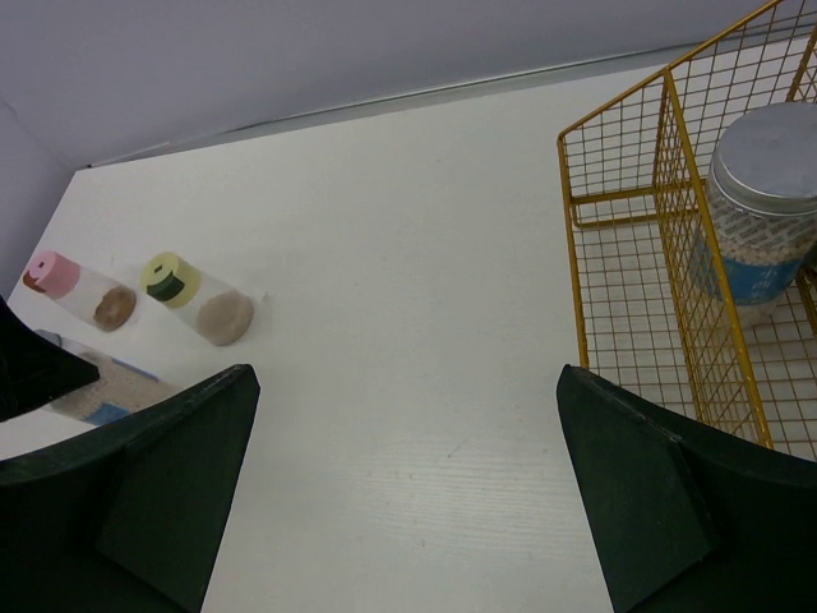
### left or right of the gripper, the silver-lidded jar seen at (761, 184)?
Right.

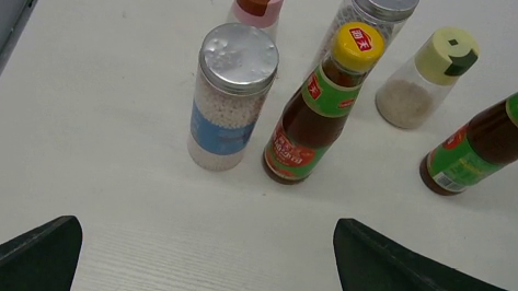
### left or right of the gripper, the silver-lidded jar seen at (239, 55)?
Right.

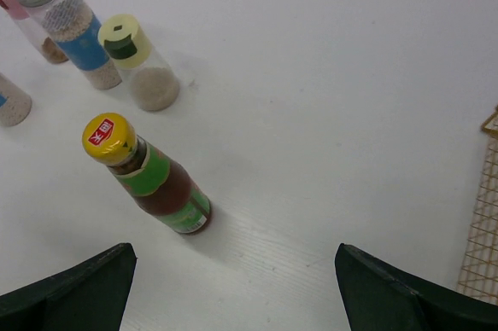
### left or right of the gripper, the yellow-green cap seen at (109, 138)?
Left.

